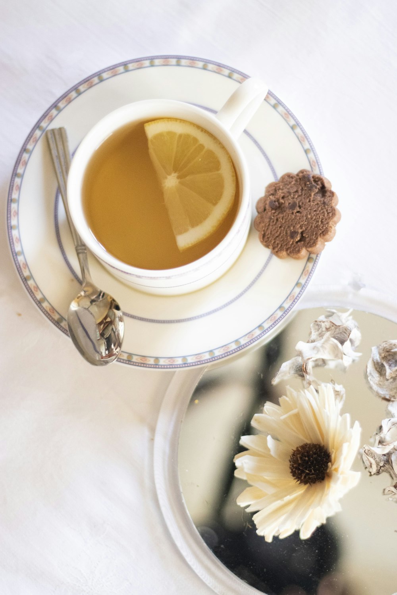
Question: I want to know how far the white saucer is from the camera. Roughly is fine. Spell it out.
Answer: three hundred fifty millimetres

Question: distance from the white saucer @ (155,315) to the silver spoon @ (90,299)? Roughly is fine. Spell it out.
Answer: thirty-two millimetres

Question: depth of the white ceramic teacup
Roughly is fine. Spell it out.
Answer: three hundred twenty-five millimetres

